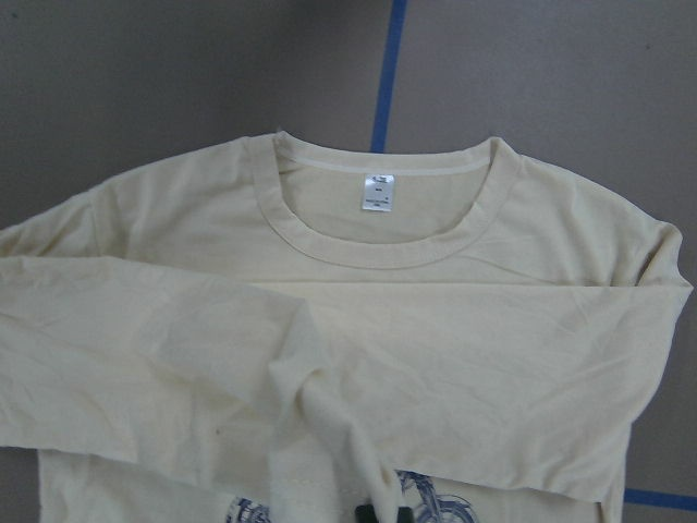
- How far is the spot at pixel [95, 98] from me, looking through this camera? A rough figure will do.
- Depth: 36 centimeters.
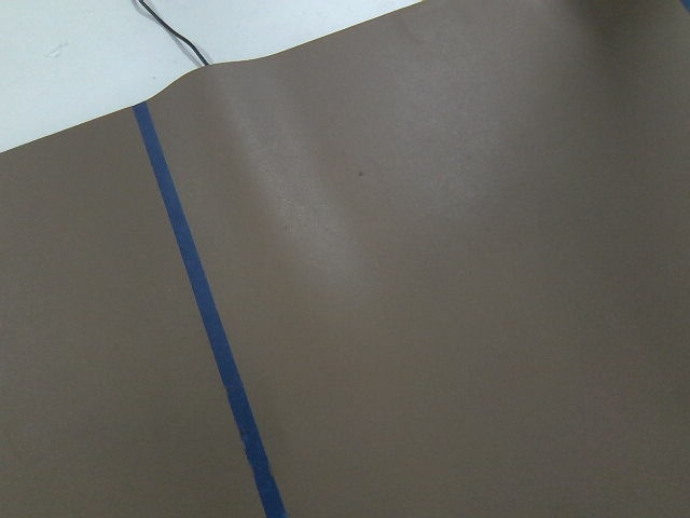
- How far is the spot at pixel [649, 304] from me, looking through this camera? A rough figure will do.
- Depth: 29 centimeters.
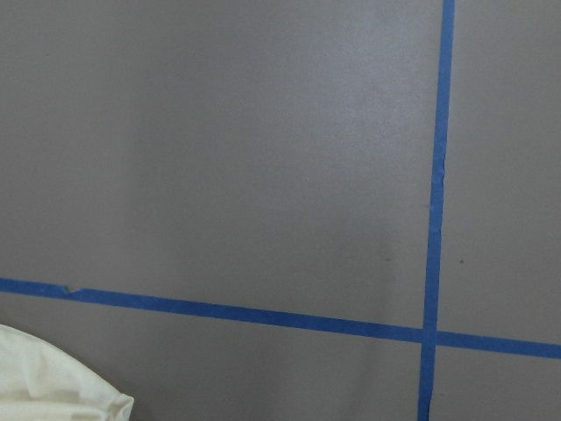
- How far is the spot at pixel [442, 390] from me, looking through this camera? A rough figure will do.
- Depth: 28 centimeters.
